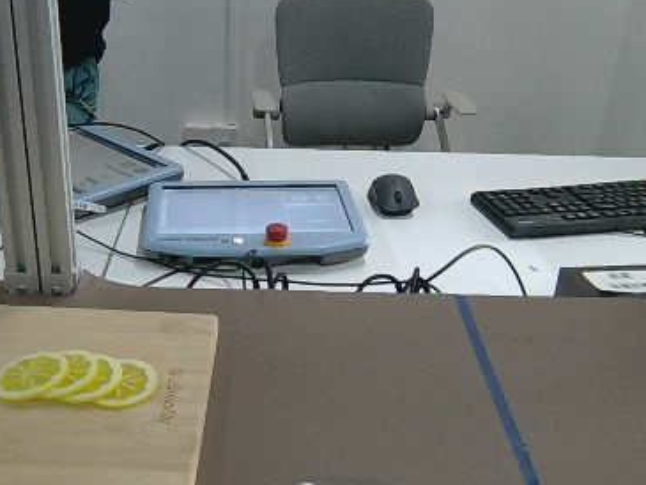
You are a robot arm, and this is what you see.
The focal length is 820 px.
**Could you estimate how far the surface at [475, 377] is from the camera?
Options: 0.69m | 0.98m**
0.69m

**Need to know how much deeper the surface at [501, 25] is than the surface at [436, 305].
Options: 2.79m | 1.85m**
1.85m

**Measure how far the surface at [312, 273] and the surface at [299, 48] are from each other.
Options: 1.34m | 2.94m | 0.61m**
1.34m

